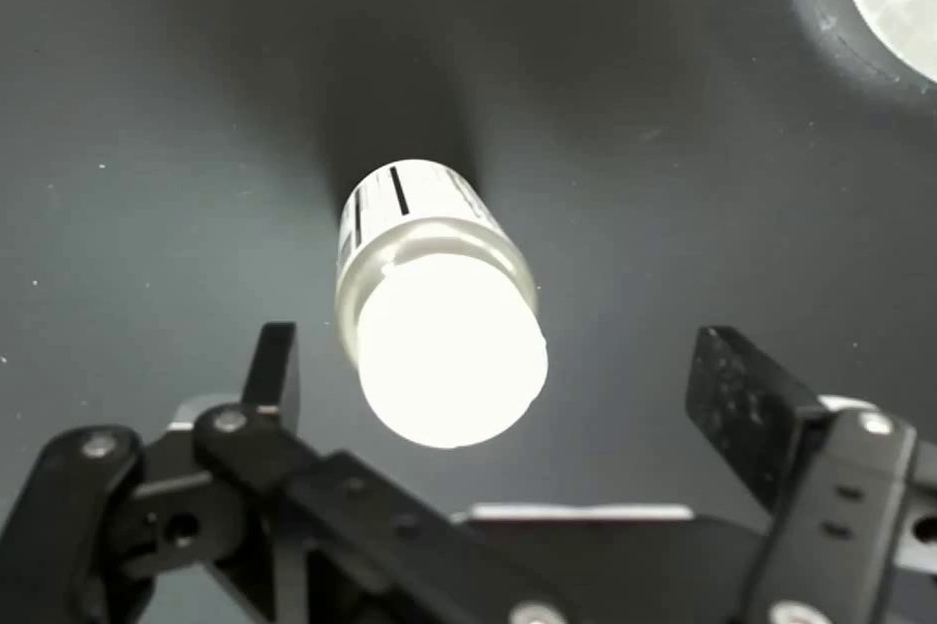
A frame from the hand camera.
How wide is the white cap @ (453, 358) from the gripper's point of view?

4.0 cm

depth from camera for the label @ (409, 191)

20.9 cm

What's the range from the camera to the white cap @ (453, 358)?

15.9 cm

